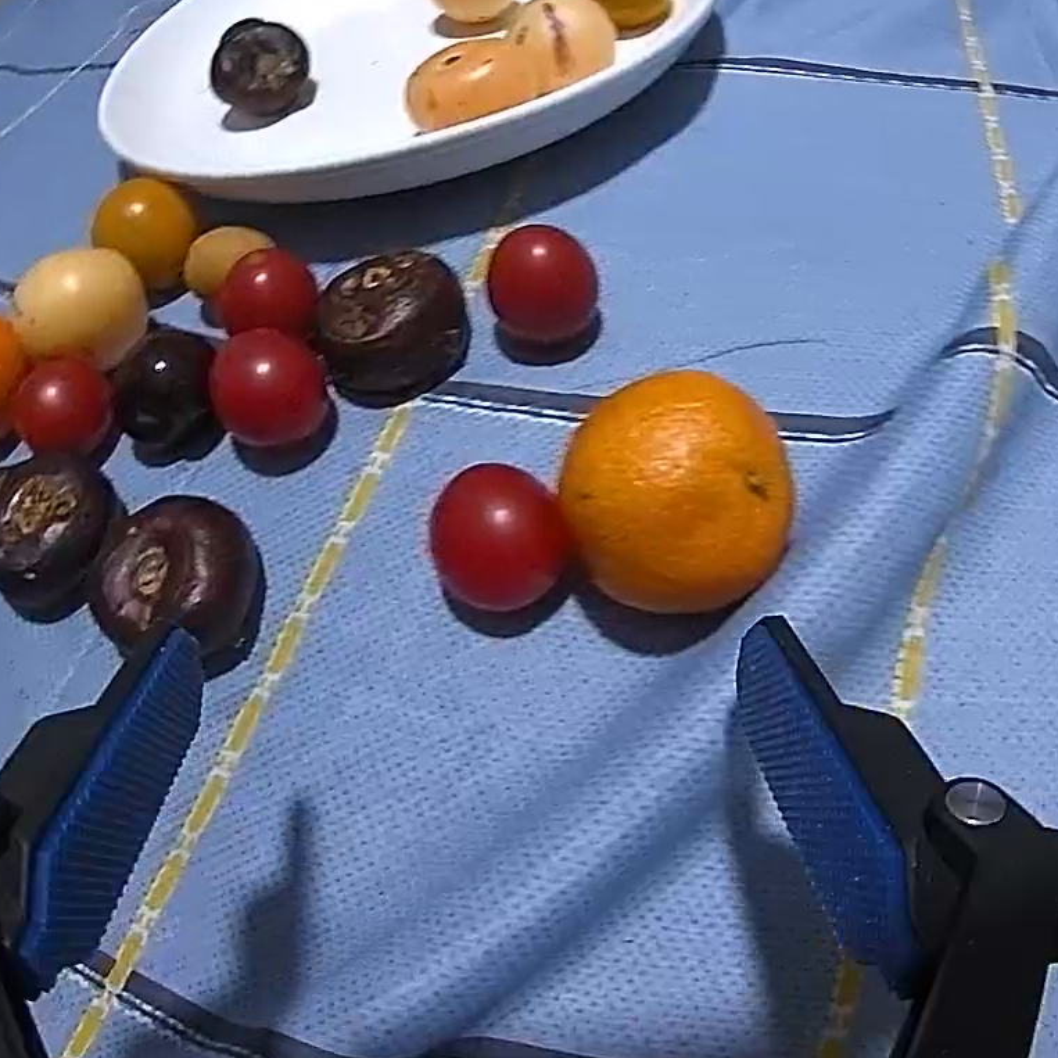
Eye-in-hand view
1. Would the left-right distance between the orange-yellow fruit seen at (678,472) and the red tomato seen at (502,548) start shrinking if the orange-yellow fruit seen at (678,472) rolled toward the right of the picture?
[A] yes [B] no
[B] no
2. Suppose scene points in front of the lens get negative z values. Which object's z is the maximum of the two, the orange-yellow fruit seen at (678,472) or the yellow fruit seen at (78,304)?
[A] the orange-yellow fruit [B] the yellow fruit
[A] the orange-yellow fruit
3. After an up-down flip of the picture, where would the yellow fruit seen at (78,304) sit relative to the red tomato seen at (502,548): left or right?
[A] right [B] left
[B] left
4. If the camera may only move in a straight line, which of the orange-yellow fruit seen at (678,472) or the yellow fruit seen at (78,304) is the shorter trip to bump?
[A] the orange-yellow fruit [B] the yellow fruit
[A] the orange-yellow fruit
5. Seen from the reverse side of a transparent slide of this photo, which side of the orange-yellow fruit seen at (678,472) is the yellow fruit seen at (78,304) on: right or left?
[A] right [B] left
[A] right
